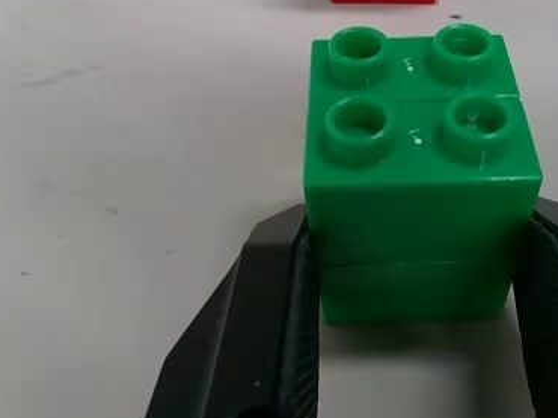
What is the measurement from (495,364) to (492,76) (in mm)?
46

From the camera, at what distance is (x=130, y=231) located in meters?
0.120

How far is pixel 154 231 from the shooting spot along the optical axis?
119mm

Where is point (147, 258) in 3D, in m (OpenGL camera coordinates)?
(-0.024, -0.009, -0.115)

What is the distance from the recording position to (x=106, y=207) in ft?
0.412

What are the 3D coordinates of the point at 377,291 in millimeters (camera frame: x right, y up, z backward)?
(17, -14, -102)

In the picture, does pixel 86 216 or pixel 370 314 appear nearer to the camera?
pixel 370 314

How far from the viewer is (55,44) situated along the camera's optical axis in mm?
166

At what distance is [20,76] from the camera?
0.158 m

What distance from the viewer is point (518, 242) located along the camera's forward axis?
0.089 meters

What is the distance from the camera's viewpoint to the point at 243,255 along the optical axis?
3.38 inches

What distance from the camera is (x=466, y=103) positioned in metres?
0.084

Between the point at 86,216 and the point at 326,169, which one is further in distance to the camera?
the point at 86,216

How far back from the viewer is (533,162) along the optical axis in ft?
0.261

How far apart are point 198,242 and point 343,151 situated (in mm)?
42

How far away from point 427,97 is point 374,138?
15 mm

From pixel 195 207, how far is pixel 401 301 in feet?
0.154

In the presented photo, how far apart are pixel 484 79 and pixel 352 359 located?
0.163ft

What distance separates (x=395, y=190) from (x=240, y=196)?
0.150 ft

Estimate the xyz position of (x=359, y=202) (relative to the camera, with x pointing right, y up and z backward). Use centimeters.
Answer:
(1.2, 0.1, -8.5)

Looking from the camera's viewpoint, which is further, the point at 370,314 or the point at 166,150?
the point at 166,150
